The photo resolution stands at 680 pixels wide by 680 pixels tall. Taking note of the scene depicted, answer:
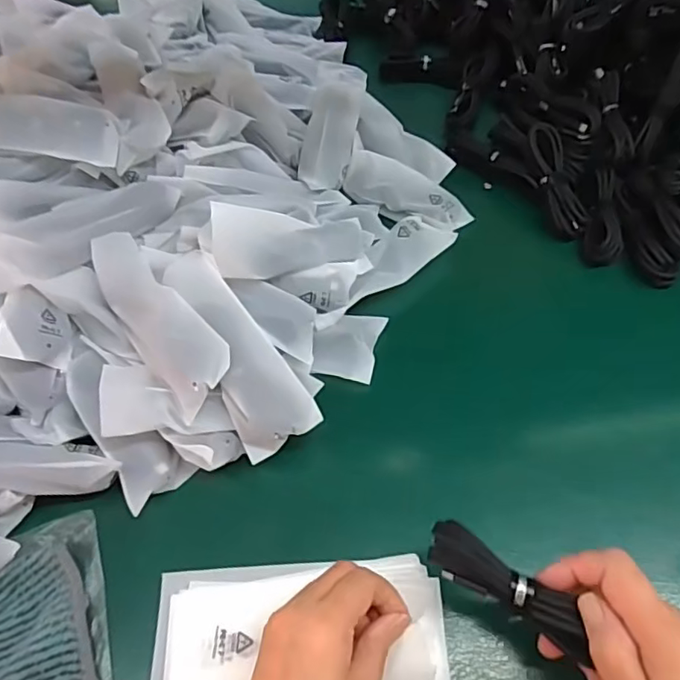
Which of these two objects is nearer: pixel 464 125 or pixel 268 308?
pixel 268 308

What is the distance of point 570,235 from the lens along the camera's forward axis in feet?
1.666

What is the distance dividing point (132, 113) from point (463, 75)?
366mm

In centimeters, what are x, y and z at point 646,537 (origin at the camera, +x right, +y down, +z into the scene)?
(20.3, 13.2, 37.0)

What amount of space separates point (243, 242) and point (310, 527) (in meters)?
0.217

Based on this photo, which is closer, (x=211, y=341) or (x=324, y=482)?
(x=211, y=341)

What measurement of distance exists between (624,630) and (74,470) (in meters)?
0.344

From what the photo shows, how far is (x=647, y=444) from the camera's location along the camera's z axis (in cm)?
40.1

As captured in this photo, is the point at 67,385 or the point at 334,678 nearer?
the point at 334,678

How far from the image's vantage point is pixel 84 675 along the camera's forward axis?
34.6 centimetres

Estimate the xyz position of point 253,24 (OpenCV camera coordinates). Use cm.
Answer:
(-10.4, -37.8, 66.7)

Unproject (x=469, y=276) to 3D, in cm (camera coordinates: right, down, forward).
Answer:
(11.2, -5.5, 48.1)

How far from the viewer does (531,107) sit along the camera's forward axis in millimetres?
558

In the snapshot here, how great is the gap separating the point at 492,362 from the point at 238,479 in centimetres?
21.6

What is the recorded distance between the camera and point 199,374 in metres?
0.380

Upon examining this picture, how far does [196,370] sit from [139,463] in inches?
3.35

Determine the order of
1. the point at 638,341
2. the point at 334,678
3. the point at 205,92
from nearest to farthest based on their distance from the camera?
the point at 334,678
the point at 638,341
the point at 205,92

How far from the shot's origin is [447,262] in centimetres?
49.2

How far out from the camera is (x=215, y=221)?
39.7cm

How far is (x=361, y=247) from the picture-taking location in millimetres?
485

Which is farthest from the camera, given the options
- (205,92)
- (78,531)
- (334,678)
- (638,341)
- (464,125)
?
(464,125)

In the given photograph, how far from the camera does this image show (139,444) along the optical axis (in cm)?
40.6

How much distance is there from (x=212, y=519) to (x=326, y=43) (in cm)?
53.6
